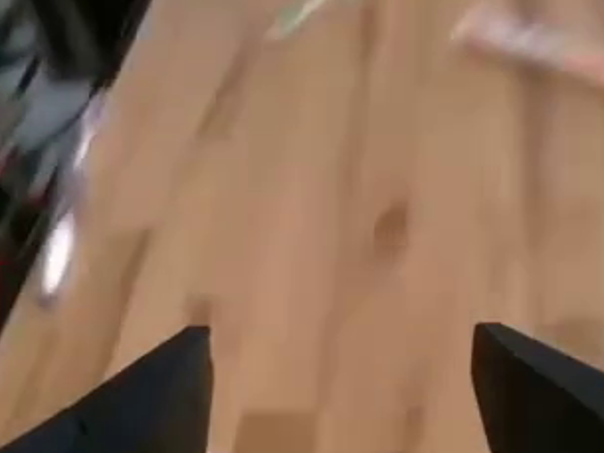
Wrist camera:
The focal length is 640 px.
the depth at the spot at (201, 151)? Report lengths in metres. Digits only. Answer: 0.433
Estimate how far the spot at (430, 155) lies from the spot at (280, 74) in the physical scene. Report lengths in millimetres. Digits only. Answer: 144
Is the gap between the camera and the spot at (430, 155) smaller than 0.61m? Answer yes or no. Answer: Yes
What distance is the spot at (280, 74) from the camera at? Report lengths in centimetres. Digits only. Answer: 45.0
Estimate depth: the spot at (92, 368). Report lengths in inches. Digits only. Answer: 14.0
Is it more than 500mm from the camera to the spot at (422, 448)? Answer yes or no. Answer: No
